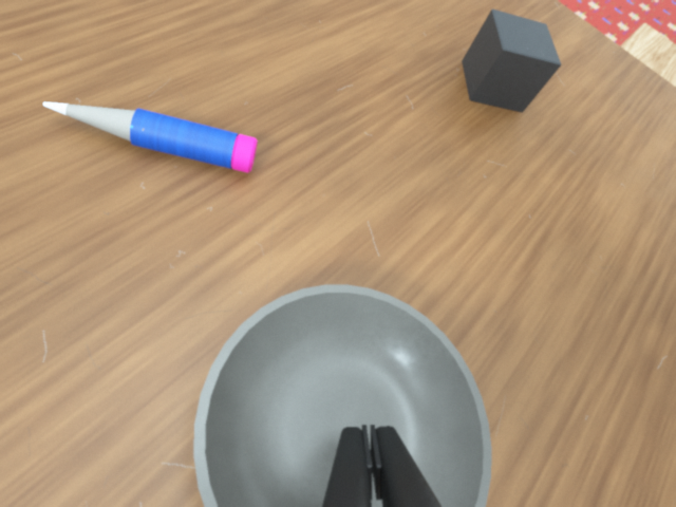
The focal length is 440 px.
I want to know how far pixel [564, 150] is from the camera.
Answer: 26.2 cm
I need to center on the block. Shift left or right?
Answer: right
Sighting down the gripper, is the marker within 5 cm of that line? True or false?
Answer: false
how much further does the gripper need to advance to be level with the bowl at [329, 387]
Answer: 2.0 cm
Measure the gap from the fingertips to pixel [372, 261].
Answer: 7.6 cm
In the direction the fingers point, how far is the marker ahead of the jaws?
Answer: 6.1 cm
